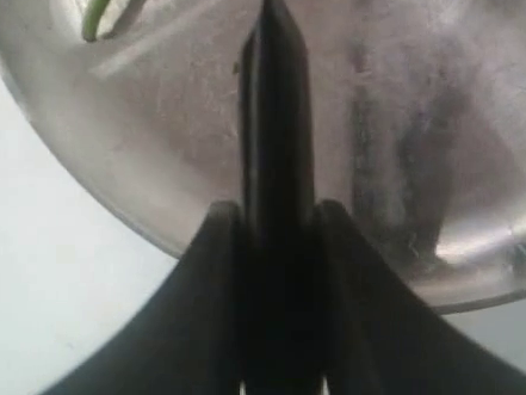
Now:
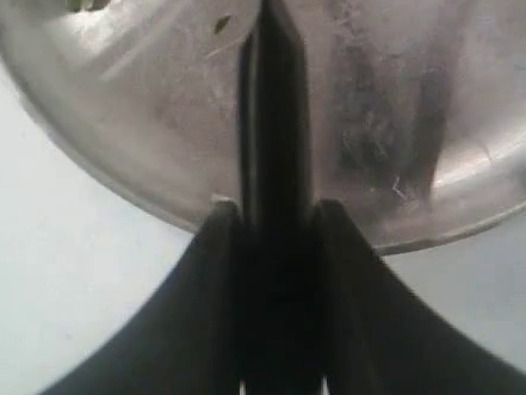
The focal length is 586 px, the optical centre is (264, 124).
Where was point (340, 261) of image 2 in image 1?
on the gripper
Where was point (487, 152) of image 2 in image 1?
[508, 222]
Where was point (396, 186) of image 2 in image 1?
[412, 244]
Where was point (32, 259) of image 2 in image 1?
[39, 279]
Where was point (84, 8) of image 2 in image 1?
[98, 39]
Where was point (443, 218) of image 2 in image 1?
[457, 285]
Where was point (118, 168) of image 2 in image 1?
[127, 201]
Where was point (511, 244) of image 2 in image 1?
out of view
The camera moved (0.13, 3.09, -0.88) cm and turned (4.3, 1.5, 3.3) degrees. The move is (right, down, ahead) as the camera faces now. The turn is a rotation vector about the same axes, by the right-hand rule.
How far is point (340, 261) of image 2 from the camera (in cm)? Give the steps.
Match in image 1: it moves with the camera, so can't triangulate
Estimated depth ~ 9.2 cm
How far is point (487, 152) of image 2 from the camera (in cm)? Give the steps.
Match in image 1: (508, 222)
Lens distortion: small
With the camera's turn undone = (508, 222) rotated by (-4.3, -1.5, -3.3) degrees = (500, 253)
Parallax in y = 253 - 152 = 101 px
Pixels from centre = 253 - 124 = 129 px
Depth = (focal length * move down - pixels from centre * move ahead) / parallax = (586 * 3.09 - 129 * (-0.88)) / 101 = (1810.74 - (-113.52)) / 101 = 1924.26 / 101 = 19.1 cm
